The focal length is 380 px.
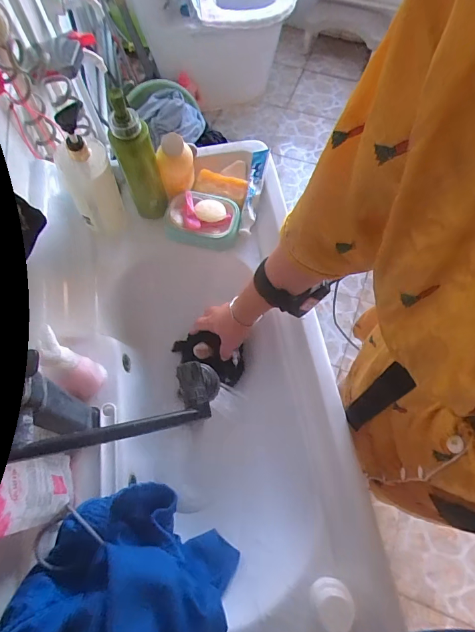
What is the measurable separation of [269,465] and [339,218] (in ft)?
1.61

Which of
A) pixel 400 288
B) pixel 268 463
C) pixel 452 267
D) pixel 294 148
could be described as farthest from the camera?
pixel 294 148

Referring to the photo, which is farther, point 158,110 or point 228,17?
point 228,17

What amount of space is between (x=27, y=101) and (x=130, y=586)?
796 millimetres

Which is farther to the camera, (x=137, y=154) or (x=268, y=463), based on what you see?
(x=268, y=463)

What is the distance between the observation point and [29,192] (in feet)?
2.40

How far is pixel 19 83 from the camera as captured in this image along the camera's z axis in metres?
0.66

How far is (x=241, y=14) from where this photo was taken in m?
1.67

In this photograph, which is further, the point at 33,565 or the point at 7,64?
the point at 7,64

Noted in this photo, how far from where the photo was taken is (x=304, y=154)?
1.92 meters

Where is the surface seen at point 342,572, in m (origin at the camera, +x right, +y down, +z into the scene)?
(0.141, 0.347, 0.509)

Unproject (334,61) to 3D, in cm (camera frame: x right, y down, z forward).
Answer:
(57.7, -150.9, 223.6)

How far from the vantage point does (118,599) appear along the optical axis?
38.2cm

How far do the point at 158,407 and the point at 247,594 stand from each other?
1.041 feet

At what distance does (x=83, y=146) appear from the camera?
578 mm

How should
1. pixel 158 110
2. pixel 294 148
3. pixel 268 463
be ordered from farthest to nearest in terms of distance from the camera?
pixel 294 148
pixel 158 110
pixel 268 463

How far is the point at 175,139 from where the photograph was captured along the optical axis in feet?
2.08

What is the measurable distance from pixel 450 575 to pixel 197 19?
2301 mm

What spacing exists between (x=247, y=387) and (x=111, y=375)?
0.810ft

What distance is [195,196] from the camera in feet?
2.39

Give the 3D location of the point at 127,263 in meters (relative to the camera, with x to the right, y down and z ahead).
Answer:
(-0.217, -0.103, 0.742)

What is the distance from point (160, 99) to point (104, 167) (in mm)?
889

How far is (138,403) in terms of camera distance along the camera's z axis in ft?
2.23
